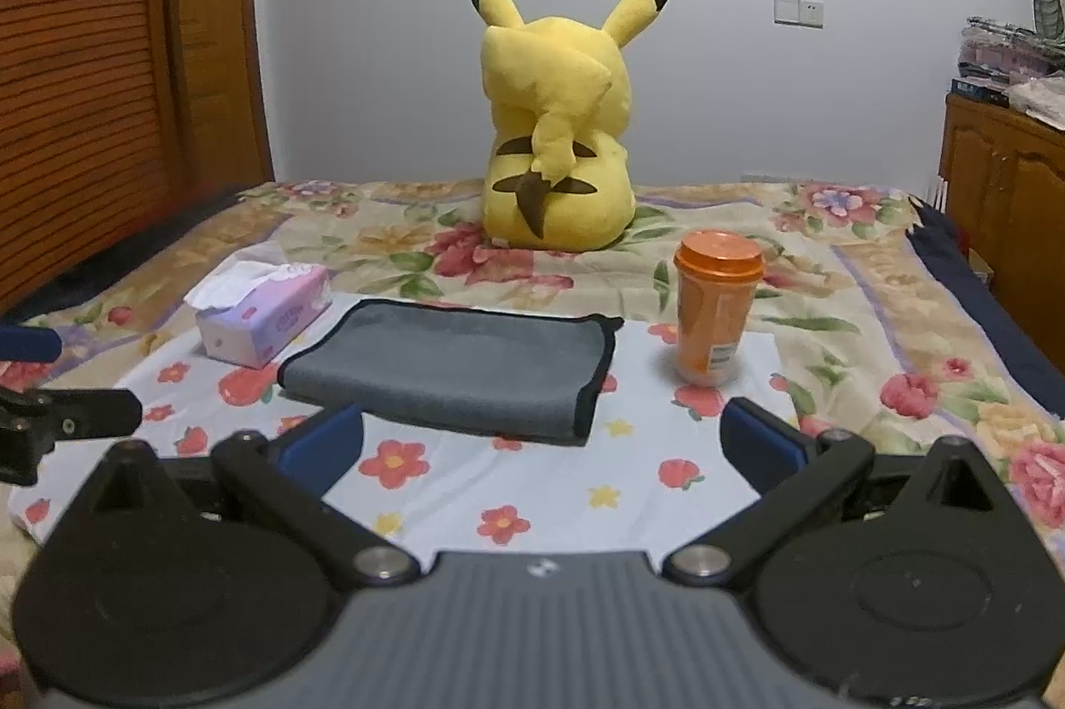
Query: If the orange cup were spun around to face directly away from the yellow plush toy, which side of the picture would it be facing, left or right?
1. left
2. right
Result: 2.
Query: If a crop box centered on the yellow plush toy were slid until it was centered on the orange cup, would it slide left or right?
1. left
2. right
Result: 2.
